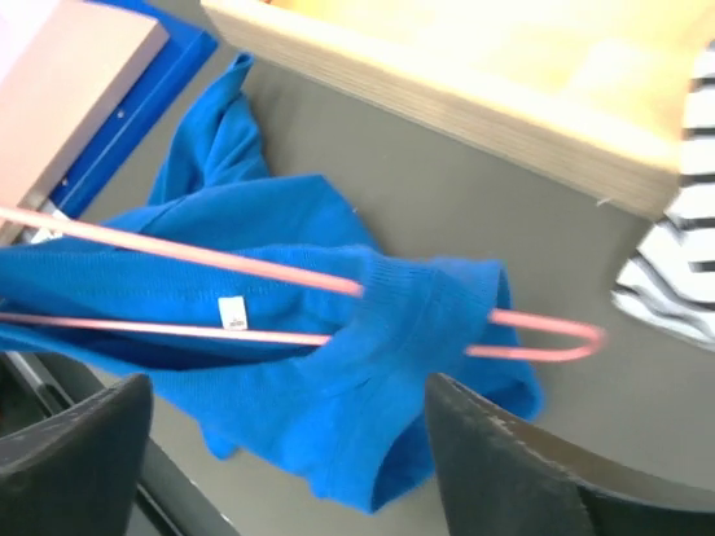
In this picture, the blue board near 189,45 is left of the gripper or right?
From what I can see, left.
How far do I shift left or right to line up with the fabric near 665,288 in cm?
That's 17.5 cm to the right.
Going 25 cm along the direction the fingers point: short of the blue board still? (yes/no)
yes
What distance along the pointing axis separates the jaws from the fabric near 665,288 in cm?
8.0 cm or so.
